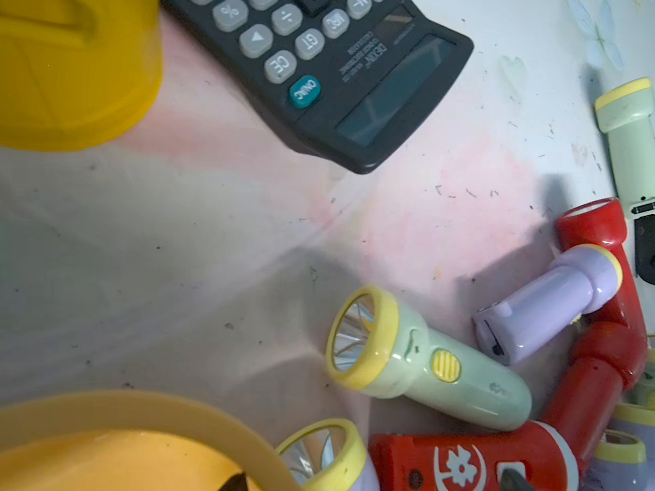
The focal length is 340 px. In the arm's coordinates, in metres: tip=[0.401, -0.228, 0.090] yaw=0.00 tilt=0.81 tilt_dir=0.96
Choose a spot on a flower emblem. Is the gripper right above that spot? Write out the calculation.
Flower emblem: pixel (455, 475)
Spot straight below the gripper: (290, 423)
Gap right in the image ≈ 0.076 m
Gap up in the image ≈ -0.026 m
Image right, in the arm's axes = (cos(yaw), sin(yaw)) = (cos(0.00), sin(0.00)) = (1.000, 0.000)
Image up, in the arm's axes = (-sin(yaw), cos(yaw)) = (0.000, 1.000)
Move = gap right * image right + gap up * image up = 0.076 * (1.000, 0.000) + (-0.026) * (0.000, 1.000) = (0.076, -0.026) m
New position = tip + move = (0.401, -0.228) + (0.076, -0.026) = (0.477, -0.254) m
Distance to move = sqrt(0.076^2 + (-0.026)^2) = 0.080 m
Lined up (within 0.02 m)? 0.080 >= 0.02, so no
